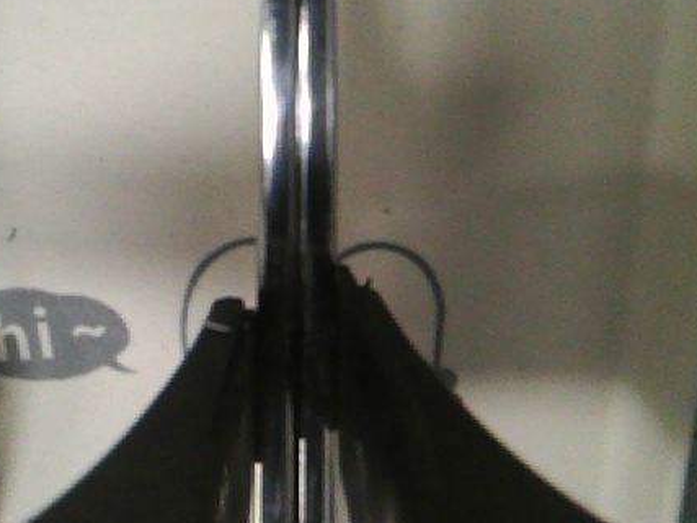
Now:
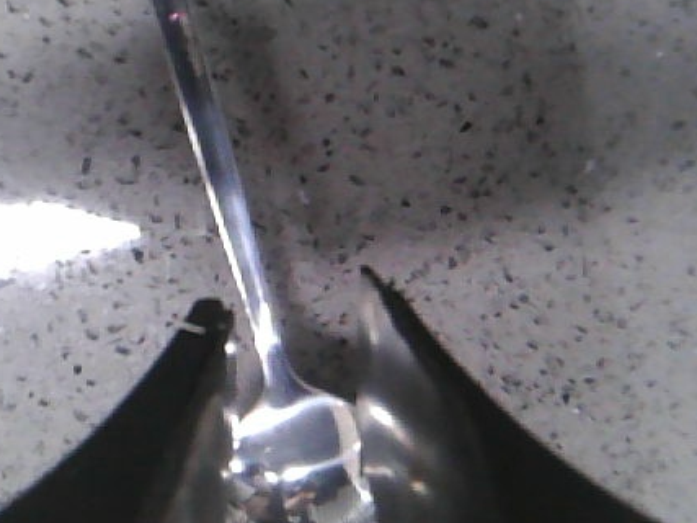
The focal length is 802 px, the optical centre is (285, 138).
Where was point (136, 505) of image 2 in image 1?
on the gripper
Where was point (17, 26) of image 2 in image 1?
out of view
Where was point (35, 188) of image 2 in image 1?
out of view
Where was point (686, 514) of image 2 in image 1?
out of view
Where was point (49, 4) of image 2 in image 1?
out of view
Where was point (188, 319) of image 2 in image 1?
on the gripper
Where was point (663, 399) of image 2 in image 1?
out of view
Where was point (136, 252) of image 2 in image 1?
out of view
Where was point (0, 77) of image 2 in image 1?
out of view
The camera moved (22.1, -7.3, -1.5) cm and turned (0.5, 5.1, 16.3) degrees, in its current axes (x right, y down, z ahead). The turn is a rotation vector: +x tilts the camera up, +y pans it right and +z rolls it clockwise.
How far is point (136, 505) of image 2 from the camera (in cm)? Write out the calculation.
Same point in image 1: it moves with the camera, so can't triangulate
Depth ≈ 6.7 cm
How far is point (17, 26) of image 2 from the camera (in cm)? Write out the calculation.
Same point in image 1: out of view, so can't triangulate
Depth ≈ 15.1 cm
